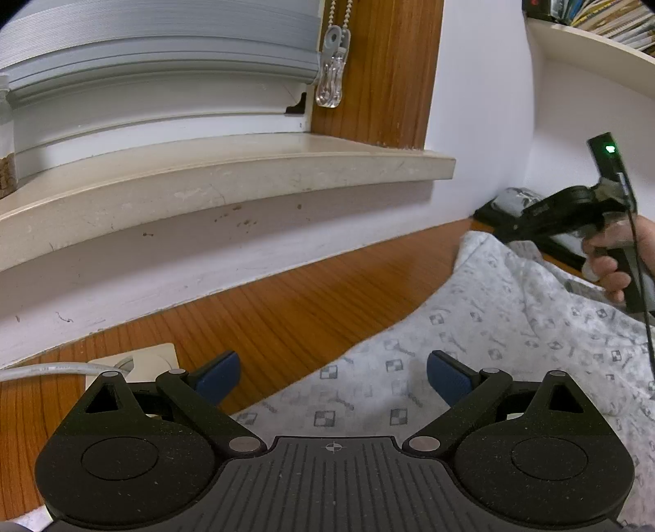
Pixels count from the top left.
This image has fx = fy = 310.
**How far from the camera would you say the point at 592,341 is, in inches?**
It's 7.4 in away.

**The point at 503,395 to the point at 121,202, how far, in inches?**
About 7.1 in.

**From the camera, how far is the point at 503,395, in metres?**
Roughly 0.079 m.

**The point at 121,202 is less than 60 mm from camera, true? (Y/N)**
N

